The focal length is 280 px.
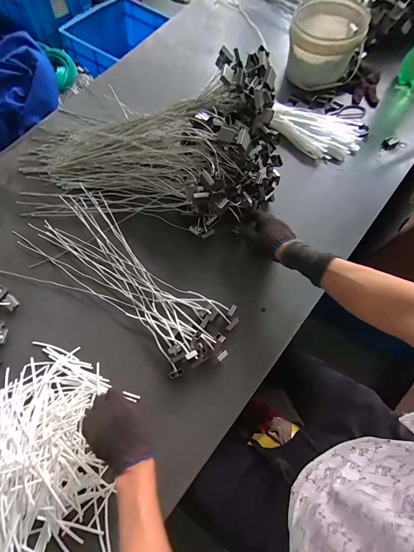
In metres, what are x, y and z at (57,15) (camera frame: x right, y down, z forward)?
(-0.957, -1.633, 1.880)

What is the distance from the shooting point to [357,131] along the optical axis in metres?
0.889

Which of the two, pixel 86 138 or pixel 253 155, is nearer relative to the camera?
pixel 253 155

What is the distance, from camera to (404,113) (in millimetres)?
994

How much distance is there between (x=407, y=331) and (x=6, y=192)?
103.1cm

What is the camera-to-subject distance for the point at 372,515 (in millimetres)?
255

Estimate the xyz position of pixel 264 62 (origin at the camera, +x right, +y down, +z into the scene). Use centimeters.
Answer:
(11.8, -44.9, 64.7)

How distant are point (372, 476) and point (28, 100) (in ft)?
4.956

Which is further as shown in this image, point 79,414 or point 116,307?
point 116,307

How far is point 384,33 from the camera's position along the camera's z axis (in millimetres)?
1013

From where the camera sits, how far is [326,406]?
579 millimetres

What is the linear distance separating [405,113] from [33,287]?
4.076ft

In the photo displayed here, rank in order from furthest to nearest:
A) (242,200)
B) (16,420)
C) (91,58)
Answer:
(91,58) > (242,200) > (16,420)

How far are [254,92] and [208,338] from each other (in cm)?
51.5

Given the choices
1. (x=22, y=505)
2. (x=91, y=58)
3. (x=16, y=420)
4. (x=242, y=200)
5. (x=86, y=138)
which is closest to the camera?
(x=22, y=505)

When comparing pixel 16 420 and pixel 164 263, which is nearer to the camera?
pixel 16 420

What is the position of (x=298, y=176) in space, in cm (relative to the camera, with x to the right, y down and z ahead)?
(27.1, -29.0, 88.4)

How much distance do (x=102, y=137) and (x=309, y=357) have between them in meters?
0.822

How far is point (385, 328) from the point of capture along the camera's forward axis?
45.7 cm

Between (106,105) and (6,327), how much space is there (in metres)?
0.771

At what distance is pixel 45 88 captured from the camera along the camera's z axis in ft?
3.754

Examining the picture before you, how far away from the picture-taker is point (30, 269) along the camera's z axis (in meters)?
0.690

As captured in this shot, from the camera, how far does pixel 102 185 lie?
0.771 m
